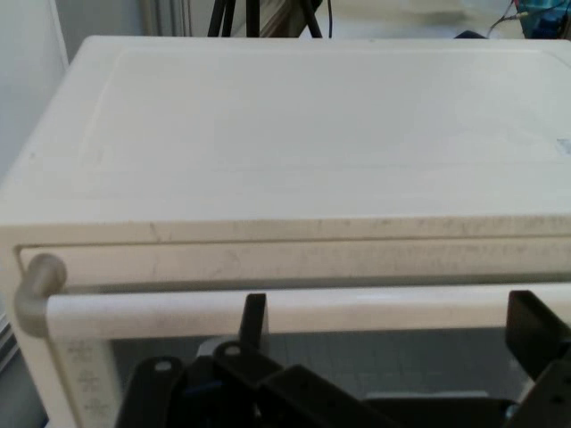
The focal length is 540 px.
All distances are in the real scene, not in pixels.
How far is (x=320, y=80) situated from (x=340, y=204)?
188 mm

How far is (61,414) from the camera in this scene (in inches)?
16.53

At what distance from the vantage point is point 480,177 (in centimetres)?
35.9

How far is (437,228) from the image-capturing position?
0.33 meters

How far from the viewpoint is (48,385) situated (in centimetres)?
39.9

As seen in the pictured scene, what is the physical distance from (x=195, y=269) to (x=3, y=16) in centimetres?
58.7

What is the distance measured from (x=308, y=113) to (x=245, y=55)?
0.13 meters

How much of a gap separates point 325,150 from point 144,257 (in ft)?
0.48

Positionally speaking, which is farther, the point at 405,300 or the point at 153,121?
the point at 153,121

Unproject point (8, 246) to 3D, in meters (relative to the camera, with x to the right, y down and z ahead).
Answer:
(-0.160, 0.019, 0.313)

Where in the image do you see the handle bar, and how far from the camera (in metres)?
(285, 308), 0.290 metres

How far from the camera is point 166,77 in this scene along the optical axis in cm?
47.6

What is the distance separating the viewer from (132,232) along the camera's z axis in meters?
0.32

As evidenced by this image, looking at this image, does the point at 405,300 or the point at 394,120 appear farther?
the point at 394,120

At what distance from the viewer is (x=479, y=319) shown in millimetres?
301

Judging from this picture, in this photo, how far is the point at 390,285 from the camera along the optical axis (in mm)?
351

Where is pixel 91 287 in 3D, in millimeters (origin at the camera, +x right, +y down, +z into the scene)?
(-119, 45, 332)

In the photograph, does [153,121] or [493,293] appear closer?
[493,293]
